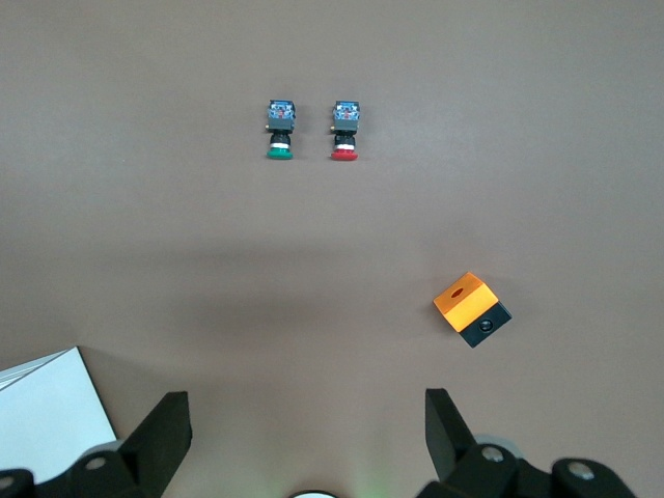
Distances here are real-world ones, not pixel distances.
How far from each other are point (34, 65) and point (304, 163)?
42.4 cm

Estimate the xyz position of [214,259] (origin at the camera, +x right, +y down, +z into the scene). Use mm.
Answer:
(-188, 15, 629)

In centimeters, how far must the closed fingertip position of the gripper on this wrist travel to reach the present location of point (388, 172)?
47.6

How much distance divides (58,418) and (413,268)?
56.8 cm

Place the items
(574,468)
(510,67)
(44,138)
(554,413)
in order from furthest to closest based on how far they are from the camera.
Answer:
1. (554,413)
2. (44,138)
3. (510,67)
4. (574,468)

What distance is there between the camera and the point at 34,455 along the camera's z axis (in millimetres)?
529

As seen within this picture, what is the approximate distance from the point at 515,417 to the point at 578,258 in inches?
10.87

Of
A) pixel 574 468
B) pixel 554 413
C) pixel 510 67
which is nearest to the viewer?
pixel 574 468

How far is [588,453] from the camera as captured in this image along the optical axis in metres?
0.659

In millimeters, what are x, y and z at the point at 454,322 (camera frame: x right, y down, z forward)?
(166, 99, 552)

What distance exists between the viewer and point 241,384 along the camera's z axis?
0.662 meters

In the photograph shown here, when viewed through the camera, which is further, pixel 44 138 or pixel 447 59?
pixel 44 138

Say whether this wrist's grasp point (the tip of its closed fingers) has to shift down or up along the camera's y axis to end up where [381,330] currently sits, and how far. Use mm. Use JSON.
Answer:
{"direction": "down", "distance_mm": 67}

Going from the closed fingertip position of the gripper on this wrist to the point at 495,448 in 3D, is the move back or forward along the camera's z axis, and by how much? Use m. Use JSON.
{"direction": "back", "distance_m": 0.055}

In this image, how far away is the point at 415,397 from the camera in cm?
65.5

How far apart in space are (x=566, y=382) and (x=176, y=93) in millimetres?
753

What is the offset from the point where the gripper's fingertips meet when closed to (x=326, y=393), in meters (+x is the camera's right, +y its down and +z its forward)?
(-0.003, 0.176, 0.496)

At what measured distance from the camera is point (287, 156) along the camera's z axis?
579 mm

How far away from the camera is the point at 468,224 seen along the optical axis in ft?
1.983

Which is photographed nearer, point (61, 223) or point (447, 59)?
point (447, 59)

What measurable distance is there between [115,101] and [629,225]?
2.592 ft

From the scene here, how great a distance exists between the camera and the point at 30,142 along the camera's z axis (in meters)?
0.608

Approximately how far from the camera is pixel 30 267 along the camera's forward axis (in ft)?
2.101

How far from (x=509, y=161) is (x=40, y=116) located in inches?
27.77

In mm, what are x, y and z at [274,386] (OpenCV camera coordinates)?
(-99, 224, 661)

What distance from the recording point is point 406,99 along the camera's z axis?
0.578 metres
